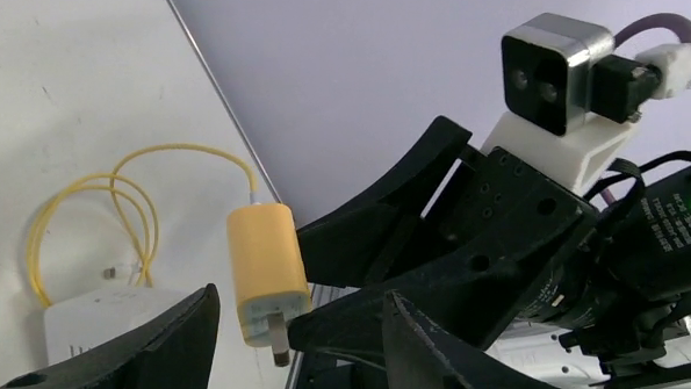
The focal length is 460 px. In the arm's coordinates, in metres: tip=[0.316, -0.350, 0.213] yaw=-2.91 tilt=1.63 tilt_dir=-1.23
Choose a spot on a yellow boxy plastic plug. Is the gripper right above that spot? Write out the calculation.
Yellow boxy plastic plug: pixel (271, 288)
Where the gripper would land: below the picture
Error right in the picture ~ 0.002 m
Error up in the picture ~ 0.011 m
Picture right, in the arm's axes = (cos(yaw), sin(yaw)) = (cos(-2.91), sin(-2.91)) = (-0.973, -0.230)
Picture up, in the arm's axes = (-sin(yaw), cos(yaw)) = (0.230, -0.973)
Move = error right * picture right + error up * picture up = 0.002 * (-0.973, -0.230) + 0.011 * (0.230, -0.973) = (0.001, -0.011) m
Goal = tip + move = (0.316, -0.350) + (0.001, -0.011) = (0.317, -0.361) m
Length of the move = sqrt(0.001**2 + (-0.011)**2) = 0.011 m
Lined up (within 0.02 m)? 0.011 < 0.02, so yes
